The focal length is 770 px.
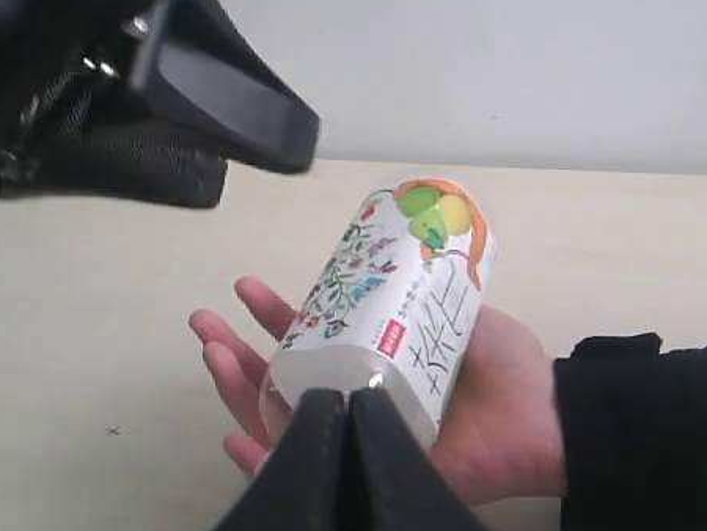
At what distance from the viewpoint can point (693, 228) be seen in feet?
1.93

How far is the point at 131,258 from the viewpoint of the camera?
2.081 feet

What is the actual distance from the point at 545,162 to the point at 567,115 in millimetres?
50

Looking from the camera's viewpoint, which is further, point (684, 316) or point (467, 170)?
point (467, 170)

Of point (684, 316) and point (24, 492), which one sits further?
point (684, 316)

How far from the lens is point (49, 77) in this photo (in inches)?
7.83

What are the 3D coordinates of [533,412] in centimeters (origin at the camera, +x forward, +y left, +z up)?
(29.6, -6.7, -5.5)

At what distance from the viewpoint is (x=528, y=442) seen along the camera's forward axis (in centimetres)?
29.1

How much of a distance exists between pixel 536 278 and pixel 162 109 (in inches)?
15.61

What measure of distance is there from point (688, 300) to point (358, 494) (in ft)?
1.55

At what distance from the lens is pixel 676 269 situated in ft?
1.79

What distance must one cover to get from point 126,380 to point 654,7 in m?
0.48

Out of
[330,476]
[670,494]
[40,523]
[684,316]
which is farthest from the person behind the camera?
[684,316]

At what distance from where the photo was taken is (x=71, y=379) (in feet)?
1.67

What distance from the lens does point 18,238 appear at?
0.68m

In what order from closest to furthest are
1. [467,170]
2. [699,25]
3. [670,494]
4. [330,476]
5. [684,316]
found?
1. [330,476]
2. [670,494]
3. [684,316]
4. [699,25]
5. [467,170]

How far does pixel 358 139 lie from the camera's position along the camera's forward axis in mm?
750

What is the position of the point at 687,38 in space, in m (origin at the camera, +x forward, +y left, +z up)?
(0.610, -0.262, 0.179)

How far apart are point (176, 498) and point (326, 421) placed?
0.34 meters

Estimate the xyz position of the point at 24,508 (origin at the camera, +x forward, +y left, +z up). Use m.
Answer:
(0.423, 0.177, -0.130)

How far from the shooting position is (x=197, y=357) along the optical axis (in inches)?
20.33

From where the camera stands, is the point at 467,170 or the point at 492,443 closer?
the point at 492,443

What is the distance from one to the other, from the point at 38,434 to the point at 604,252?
0.40m
